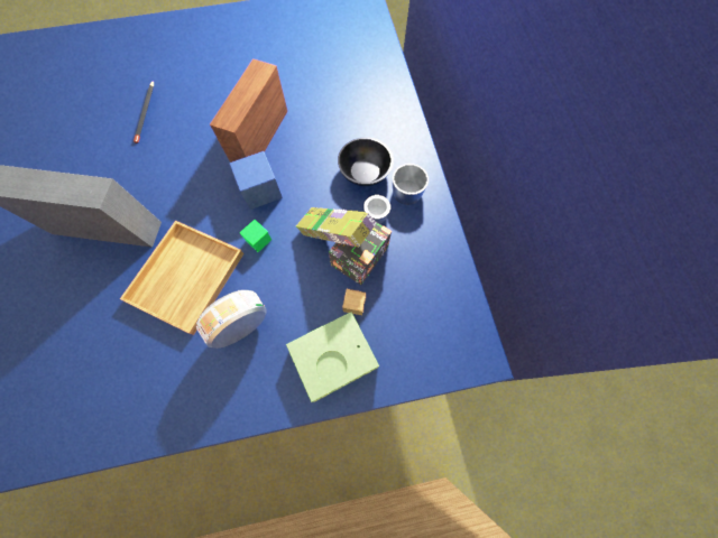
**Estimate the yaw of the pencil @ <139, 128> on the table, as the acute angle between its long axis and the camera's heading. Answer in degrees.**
1

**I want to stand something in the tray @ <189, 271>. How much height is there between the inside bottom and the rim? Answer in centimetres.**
1.3

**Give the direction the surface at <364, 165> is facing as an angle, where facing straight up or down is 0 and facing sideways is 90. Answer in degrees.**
1

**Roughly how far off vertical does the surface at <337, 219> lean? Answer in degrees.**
50

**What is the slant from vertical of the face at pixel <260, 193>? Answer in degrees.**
0

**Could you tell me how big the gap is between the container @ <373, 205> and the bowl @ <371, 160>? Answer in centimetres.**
2.0

